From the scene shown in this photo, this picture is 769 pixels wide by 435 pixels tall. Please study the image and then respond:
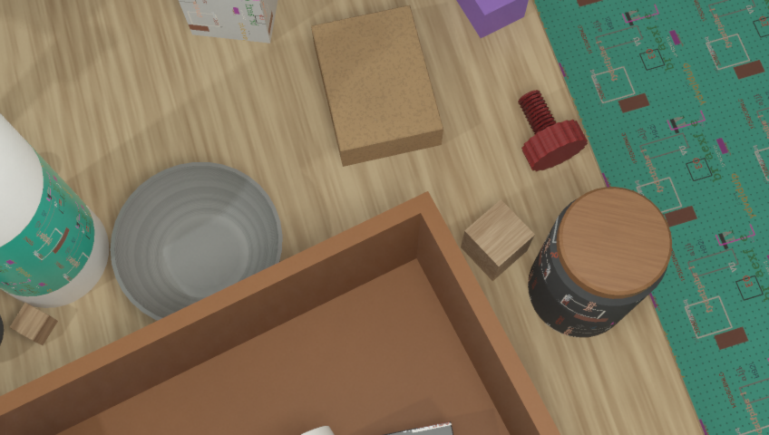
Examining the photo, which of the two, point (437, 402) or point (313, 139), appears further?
point (313, 139)

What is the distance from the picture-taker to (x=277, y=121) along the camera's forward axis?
2.673 ft

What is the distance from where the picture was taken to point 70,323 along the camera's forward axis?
0.766 meters

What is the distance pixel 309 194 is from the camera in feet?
2.611

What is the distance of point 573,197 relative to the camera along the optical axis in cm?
79.4

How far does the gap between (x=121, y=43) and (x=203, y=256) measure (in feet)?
0.661

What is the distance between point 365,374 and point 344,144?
17.6cm

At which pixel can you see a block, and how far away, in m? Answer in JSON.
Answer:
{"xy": [496, 240], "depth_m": 0.736}

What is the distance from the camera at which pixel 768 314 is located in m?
1.456

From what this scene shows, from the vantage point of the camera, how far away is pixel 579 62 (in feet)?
5.173

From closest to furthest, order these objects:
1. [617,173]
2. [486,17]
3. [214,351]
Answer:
[214,351], [486,17], [617,173]

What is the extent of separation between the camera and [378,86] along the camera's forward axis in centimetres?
78.4

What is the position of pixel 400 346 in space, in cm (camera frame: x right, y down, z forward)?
(1.2, 9.7, 75.6)

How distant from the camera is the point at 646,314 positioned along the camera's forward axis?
76.5 centimetres

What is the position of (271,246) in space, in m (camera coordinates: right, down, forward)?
(-0.085, 0.022, 0.757)

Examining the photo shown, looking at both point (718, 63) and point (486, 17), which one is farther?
point (718, 63)

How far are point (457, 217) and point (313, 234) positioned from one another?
0.114m

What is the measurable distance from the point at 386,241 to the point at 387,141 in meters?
0.112
